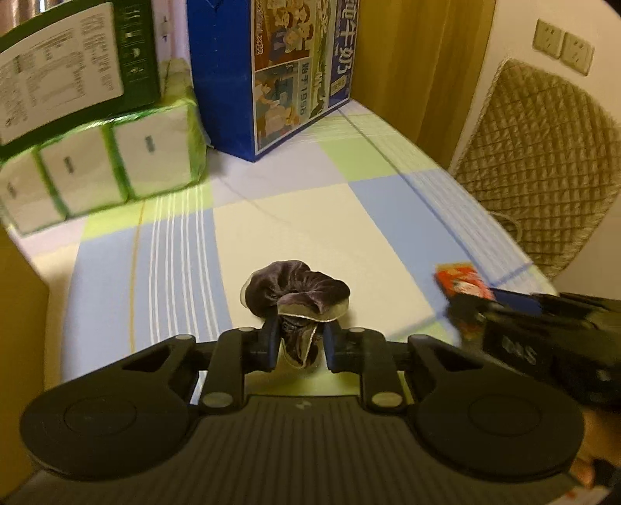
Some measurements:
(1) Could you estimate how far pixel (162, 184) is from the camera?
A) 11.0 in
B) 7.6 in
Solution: A
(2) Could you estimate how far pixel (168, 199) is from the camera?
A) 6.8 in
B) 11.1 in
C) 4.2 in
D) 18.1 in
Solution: B
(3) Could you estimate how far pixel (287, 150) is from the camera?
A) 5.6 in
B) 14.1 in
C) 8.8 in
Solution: B
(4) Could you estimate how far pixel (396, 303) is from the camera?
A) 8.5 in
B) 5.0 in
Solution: A
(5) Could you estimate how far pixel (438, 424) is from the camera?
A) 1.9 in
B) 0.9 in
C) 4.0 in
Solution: A
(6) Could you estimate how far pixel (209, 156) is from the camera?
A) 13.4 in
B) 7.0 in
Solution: A
